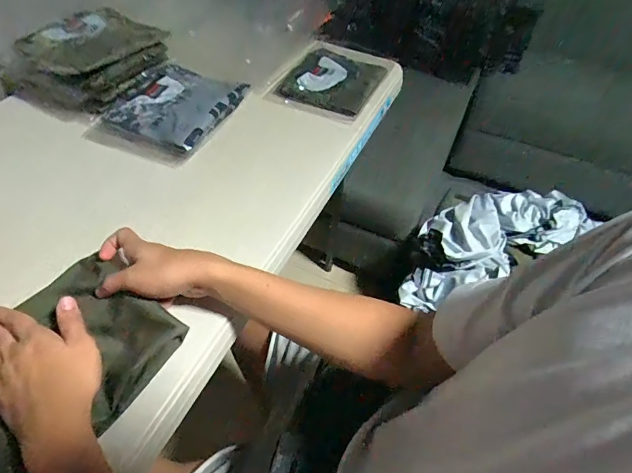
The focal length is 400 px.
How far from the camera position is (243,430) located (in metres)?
0.773

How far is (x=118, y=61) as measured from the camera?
26.51 inches

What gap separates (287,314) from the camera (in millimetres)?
427

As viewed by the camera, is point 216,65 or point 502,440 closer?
point 502,440

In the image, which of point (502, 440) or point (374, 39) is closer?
point (502, 440)

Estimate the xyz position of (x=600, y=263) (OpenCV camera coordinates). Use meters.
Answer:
(0.183, 0.017, 0.258)

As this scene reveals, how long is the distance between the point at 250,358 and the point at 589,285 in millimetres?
627

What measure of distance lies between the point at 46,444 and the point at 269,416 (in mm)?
495

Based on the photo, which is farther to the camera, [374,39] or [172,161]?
[374,39]

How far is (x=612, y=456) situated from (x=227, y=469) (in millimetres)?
501

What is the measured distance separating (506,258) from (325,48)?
0.632 metres

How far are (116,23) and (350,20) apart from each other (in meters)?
0.469

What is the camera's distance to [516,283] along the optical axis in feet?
1.061

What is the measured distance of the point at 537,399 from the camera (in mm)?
241

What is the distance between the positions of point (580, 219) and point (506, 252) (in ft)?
0.748

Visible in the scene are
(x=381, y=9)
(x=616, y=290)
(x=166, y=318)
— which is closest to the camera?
(x=616, y=290)

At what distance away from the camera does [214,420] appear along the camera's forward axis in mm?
764

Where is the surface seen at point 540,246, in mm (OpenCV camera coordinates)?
(529, 23, 946)

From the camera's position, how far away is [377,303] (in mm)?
443

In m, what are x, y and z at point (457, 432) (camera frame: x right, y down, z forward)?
(0.104, 0.144, 0.295)

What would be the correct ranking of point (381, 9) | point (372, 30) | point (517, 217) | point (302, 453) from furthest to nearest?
point (517, 217)
point (372, 30)
point (381, 9)
point (302, 453)

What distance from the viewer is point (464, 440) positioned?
0.930ft

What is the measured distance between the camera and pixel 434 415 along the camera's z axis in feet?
1.108
